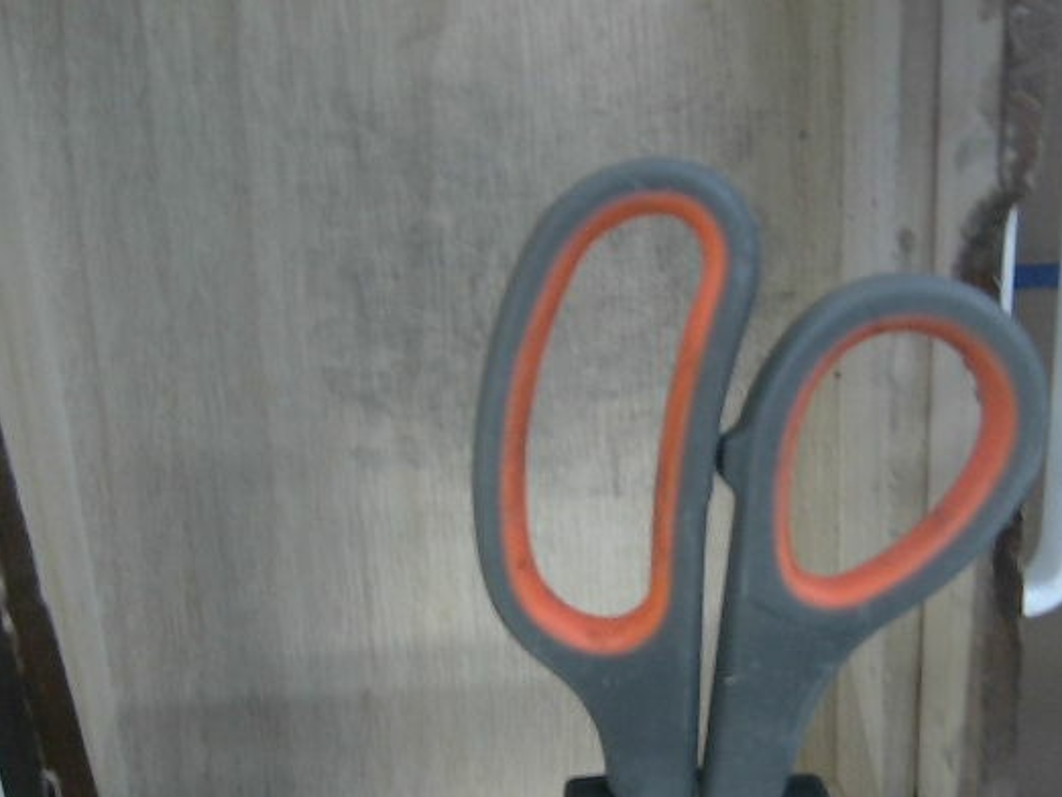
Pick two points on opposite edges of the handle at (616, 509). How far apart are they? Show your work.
Actual span ≈ 3.4 cm
Edge pixels: (474, 492), (704, 520)
Span in pixels = sqrt((704 - 474)^2 + (520 - 492)^2) = 232 px
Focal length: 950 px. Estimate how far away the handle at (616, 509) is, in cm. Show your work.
Distance = focal length * actual span / span in pixels = 950 * 3.4 / 232 = 13.9 cm
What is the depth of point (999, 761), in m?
0.22
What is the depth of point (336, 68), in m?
0.23
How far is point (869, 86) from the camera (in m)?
0.24
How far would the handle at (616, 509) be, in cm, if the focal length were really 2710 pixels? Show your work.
Distance = focal length * actual span / span in pixels = 2710 * 3.4 / 232 = 39.7 cm
